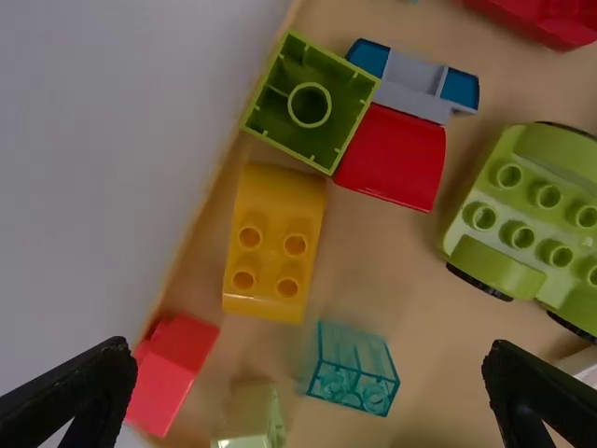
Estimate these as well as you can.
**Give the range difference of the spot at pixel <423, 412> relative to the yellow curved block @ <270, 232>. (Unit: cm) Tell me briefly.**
4.0 cm.

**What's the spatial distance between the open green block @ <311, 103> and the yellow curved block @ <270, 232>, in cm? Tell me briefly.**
About 4.7 cm, straight-line.

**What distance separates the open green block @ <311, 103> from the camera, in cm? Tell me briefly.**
The depth is 11.7 cm.

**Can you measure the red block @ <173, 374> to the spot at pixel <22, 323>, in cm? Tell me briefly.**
About 8.6 cm apart.

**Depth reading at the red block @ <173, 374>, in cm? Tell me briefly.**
The red block @ <173, 374> sits about 13.4 cm away.

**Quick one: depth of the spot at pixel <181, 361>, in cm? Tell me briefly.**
Roughly 13.6 cm.

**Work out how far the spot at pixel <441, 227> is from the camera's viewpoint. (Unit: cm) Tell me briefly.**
About 14.3 cm from the camera.

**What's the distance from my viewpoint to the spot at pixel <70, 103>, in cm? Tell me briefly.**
14.3 cm from the camera.

